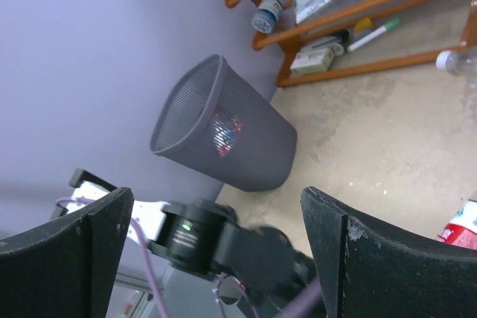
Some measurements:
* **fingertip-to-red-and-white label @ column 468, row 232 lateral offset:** right by 32 cm
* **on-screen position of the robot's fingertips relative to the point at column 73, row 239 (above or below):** above
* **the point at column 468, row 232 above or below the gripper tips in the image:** below
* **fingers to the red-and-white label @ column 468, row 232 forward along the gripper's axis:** 7 cm
